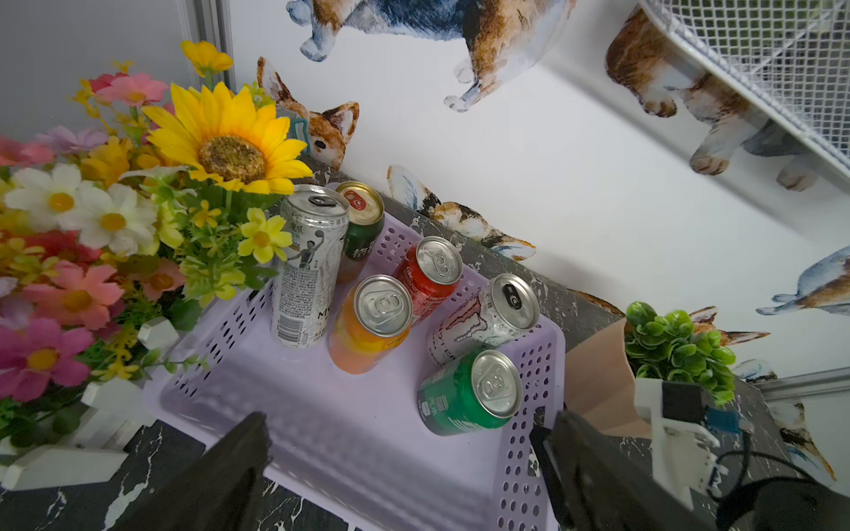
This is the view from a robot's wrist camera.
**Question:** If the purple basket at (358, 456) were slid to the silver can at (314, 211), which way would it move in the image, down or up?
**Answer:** up

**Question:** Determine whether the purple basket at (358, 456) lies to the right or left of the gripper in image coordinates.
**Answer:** left

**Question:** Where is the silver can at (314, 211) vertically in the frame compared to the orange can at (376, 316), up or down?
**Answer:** up

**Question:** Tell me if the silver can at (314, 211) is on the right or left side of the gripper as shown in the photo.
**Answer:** left

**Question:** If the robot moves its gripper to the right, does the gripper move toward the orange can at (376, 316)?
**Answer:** No.

